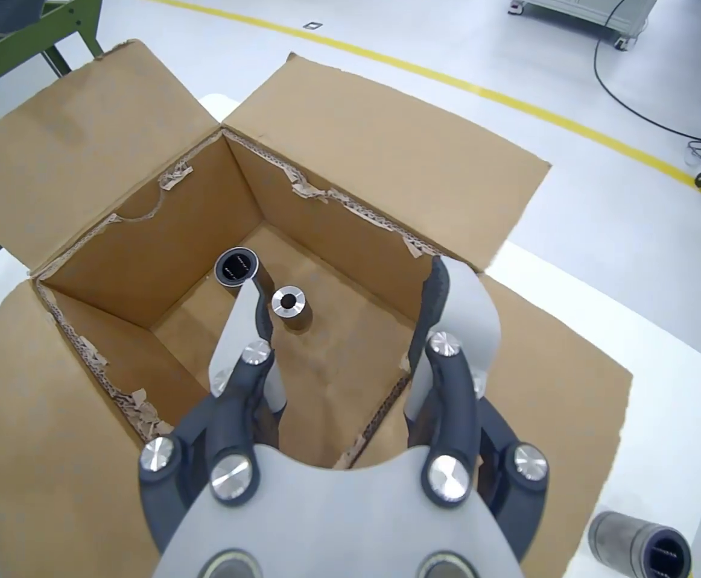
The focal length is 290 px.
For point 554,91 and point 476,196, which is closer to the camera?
point 476,196

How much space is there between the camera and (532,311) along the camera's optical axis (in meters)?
0.20

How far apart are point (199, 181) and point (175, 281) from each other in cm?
13.4

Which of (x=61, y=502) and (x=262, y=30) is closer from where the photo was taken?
(x=61, y=502)

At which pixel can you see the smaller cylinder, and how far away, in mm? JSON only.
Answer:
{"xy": [288, 305], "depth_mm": 332}

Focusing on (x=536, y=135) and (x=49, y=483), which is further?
(x=536, y=135)

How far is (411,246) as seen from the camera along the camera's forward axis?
232mm

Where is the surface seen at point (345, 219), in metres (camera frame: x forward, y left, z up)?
(0.270, 0.007, 0.065)

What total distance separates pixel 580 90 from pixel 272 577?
7.988ft

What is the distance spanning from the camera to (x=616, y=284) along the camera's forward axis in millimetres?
1020

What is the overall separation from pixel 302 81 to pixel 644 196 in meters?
1.68

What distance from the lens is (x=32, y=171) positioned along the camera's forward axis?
22.6 centimetres

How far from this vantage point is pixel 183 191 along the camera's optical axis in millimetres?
301

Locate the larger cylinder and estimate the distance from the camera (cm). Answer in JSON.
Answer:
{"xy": [237, 267], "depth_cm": 34.2}

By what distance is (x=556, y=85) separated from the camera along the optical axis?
1.61 meters

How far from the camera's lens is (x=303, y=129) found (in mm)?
274

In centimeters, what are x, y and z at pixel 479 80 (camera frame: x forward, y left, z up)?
(167.3, -79.8, 129.5)

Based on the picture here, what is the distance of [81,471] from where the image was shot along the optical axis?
167mm

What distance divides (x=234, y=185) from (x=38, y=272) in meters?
0.21
